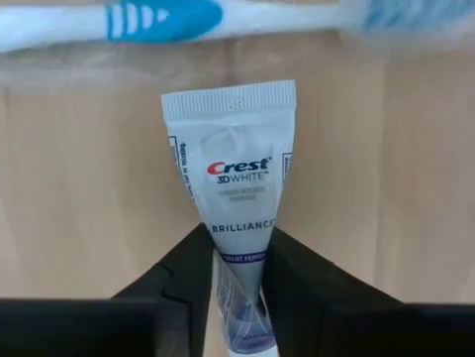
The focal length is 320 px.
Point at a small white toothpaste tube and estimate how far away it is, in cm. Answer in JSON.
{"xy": [230, 123], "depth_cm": 8.5}
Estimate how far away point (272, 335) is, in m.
0.096
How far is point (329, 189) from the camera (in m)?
0.114
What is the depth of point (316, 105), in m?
0.105
